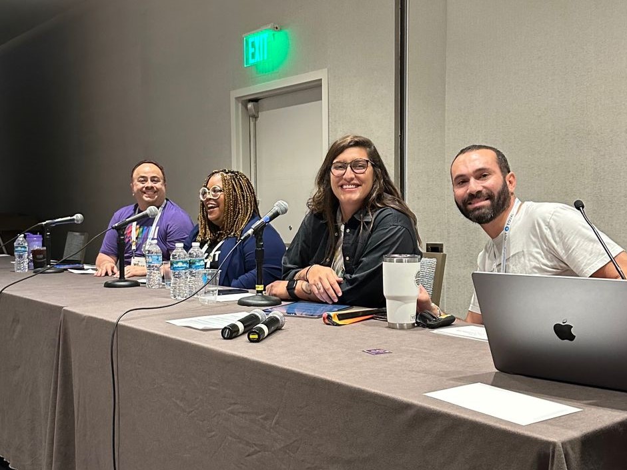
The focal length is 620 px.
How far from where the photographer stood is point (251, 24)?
4.09m

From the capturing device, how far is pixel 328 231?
210cm

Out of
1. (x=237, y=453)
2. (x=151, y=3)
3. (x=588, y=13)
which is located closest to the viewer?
(x=237, y=453)

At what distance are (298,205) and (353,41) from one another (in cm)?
108

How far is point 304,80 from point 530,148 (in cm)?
147

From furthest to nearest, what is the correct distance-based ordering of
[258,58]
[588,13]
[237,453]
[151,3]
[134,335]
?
[151,3] → [258,58] → [588,13] → [134,335] → [237,453]

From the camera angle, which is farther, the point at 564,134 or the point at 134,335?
the point at 564,134

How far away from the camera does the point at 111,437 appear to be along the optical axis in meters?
1.53

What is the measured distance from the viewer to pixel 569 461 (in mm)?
716

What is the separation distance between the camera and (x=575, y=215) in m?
1.74

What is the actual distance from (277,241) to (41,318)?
40.0 inches

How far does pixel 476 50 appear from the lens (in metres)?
3.04

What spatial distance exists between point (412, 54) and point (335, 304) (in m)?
1.91

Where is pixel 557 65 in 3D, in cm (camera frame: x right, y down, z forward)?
(105, -73, 271)

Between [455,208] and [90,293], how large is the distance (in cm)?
189

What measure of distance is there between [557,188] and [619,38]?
647 mm

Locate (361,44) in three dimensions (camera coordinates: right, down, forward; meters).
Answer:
(0.27, -1.05, 3.45)

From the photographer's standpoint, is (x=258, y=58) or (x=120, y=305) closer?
(x=120, y=305)

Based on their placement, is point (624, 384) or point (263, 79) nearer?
point (624, 384)

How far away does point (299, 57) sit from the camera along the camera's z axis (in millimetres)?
3786

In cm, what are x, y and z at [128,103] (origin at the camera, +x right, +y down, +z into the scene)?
(-158, -112, 529)

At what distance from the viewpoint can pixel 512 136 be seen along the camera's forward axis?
2.90 m

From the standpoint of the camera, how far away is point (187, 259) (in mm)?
2116
